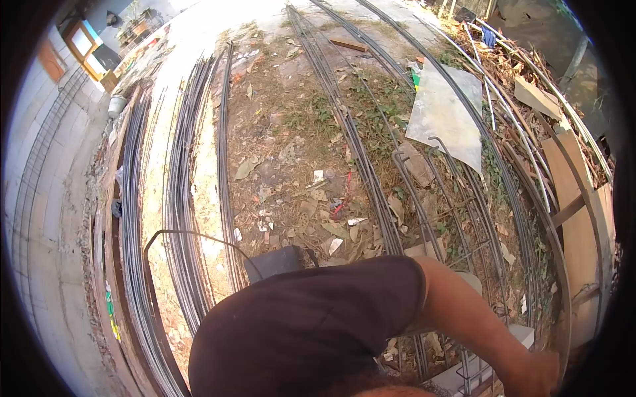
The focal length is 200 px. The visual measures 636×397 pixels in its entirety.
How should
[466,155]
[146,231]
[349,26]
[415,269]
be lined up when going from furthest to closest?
1. [349,26]
2. [146,231]
3. [466,155]
4. [415,269]

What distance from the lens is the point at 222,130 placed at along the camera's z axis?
101.6cm

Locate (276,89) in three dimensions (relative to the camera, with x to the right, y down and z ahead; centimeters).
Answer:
(-23.1, -60.6, 103.7)

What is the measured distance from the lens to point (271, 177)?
2.941 feet

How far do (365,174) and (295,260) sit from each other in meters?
0.440

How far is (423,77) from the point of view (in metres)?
0.927

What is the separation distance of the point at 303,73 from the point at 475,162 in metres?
1.045

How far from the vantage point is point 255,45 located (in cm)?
125.3

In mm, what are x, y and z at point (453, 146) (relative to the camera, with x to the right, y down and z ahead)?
(636, -228, 776)

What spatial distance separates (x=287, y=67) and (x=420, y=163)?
96.9 cm

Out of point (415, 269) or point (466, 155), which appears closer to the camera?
point (415, 269)

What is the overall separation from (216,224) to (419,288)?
89.4 centimetres

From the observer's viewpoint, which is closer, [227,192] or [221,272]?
[221,272]

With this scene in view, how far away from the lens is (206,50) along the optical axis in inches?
57.46

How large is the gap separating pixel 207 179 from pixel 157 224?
0.435m

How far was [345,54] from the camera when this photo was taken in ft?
3.514

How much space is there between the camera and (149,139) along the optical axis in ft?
3.754

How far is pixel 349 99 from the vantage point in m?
0.939

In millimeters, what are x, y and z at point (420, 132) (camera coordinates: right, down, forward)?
(476, -292, 824)

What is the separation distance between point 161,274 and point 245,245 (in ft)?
1.904

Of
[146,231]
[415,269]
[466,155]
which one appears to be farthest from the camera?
[146,231]

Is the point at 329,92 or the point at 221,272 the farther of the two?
the point at 329,92

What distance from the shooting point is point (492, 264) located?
63.5 cm
